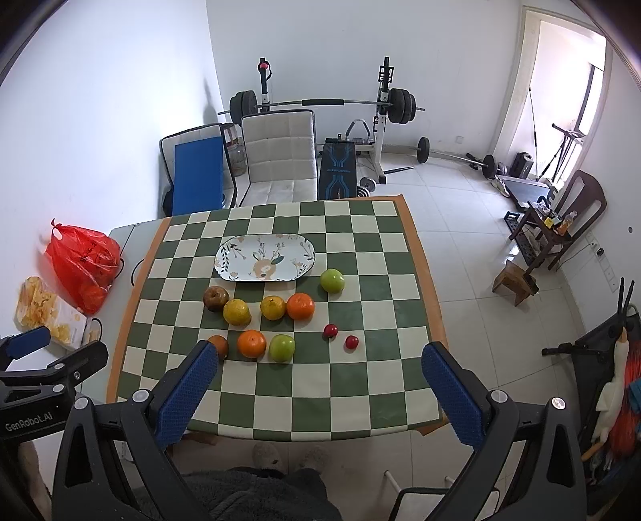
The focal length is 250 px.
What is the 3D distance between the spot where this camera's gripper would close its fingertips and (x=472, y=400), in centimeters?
8.3

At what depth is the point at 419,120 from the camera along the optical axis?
202.8 centimetres

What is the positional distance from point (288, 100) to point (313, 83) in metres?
0.287

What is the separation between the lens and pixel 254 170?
129.8 centimetres

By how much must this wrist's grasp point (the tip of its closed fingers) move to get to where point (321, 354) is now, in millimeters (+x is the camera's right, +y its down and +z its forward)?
(4, 140, 382)

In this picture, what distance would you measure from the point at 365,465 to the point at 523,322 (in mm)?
1359

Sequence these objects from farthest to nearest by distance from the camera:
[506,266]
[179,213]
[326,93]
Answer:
1. [326,93]
2. [506,266]
3. [179,213]

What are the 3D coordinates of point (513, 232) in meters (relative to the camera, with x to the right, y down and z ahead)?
(1.703, -0.349, 1.639)

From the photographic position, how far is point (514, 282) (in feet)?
4.027

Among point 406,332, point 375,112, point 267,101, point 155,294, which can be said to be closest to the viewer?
point 406,332

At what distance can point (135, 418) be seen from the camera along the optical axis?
54 mm

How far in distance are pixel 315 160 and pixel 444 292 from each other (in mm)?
1095

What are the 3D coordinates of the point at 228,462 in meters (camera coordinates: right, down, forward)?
(-0.429, 0.908, 0.861)

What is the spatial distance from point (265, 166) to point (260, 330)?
1055 mm

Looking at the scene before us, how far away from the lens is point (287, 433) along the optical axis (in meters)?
0.416

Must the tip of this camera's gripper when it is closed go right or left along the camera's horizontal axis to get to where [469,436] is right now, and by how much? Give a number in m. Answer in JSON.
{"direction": "right", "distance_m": 0.055}

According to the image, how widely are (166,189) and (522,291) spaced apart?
7.643 ft

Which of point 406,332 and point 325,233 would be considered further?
point 325,233

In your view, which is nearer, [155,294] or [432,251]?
[155,294]

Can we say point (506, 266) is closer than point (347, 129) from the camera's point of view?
Yes

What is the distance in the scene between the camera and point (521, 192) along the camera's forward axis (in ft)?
6.450

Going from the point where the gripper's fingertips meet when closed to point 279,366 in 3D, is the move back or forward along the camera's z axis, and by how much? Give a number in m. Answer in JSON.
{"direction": "forward", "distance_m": 0.369}

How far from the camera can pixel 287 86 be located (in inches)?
68.14

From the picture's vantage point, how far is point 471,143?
84.84 inches

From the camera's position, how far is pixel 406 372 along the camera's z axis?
0.480 metres

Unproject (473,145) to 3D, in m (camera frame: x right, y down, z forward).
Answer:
(1.796, -1.469, 2.176)

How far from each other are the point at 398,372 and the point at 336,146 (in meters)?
2.009
